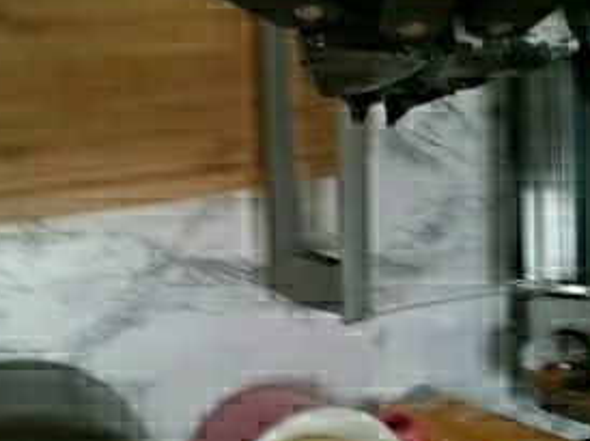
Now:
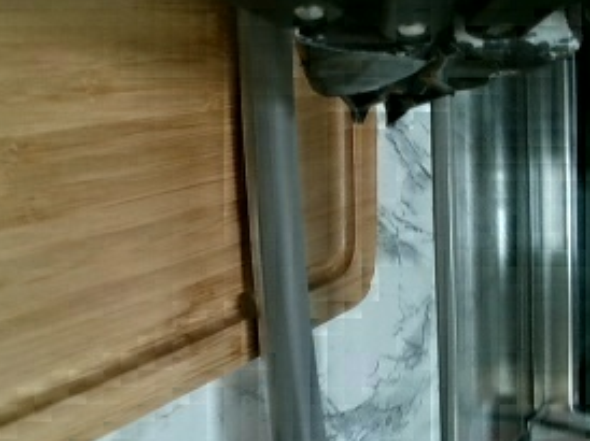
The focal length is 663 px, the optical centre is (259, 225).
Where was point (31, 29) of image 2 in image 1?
[137, 6]
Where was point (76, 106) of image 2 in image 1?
[158, 41]
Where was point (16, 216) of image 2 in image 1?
[126, 89]
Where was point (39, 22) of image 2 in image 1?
[141, 3]
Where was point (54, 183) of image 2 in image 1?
[146, 76]
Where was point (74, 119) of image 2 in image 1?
[156, 47]
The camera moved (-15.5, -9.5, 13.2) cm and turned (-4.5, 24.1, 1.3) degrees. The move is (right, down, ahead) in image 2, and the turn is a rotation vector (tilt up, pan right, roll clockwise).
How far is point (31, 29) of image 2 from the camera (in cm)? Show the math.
Same point in image 1: (137, 6)
Lens distortion: small
With the camera's turn undone = (137, 6) rotated by (4.5, -24.1, -1.3) degrees = (-216, -98)
Parallax in x = -216 - 31 = -247 px
Pixels from centre = -216 - 259 = -475 px
Depth = (focal length · move right - pixels from centre · move ahead) / parallax = (663 · (-15.5) - (-475) · 13.2) / (-247) = (-10276.5 - (-6270)) / (-247) = -4006.5 / (-247) = 16.2 cm
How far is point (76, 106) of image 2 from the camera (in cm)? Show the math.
Same point in image 1: (158, 41)
Lens distortion: small
With the camera's turn undone = (158, 41) rotated by (4.5, -24.1, -1.3) degrees = (-182, -50)
Parallax in x = -182 - 76 = -258 px
Pixels from centre = -182 - 259 = -441 px
Depth = (focal length · move right - pixels from centre · move ahead) / parallax = (663 · (-15.5) - (-441) · 13.2) / (-258) = (-10276.5 - (-5821.2)) / (-258) = -4455.3 / (-258) = 17.3 cm
